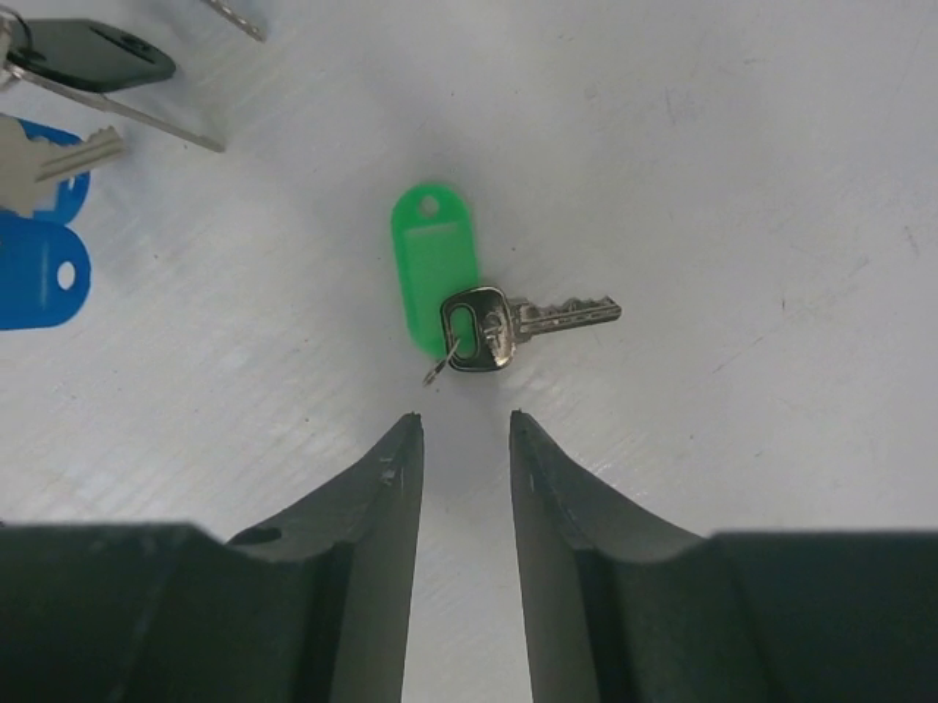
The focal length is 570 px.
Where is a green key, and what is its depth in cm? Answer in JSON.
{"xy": [431, 220], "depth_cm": 15.6}
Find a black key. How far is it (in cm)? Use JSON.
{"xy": [85, 54], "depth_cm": 12.3}
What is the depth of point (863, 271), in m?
0.176
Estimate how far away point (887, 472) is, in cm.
19.3
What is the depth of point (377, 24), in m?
0.148
